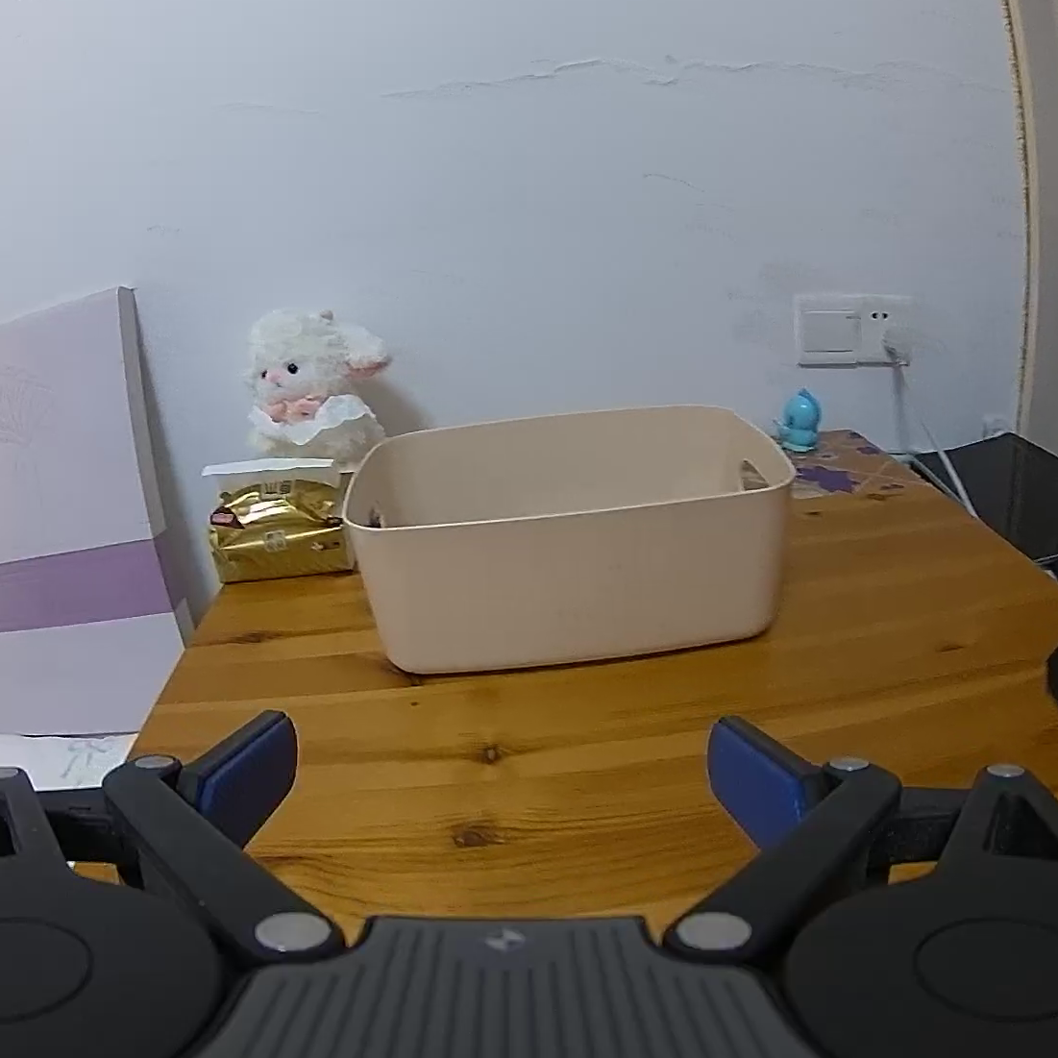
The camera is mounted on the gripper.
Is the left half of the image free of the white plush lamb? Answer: no
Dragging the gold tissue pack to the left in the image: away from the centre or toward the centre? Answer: away from the centre
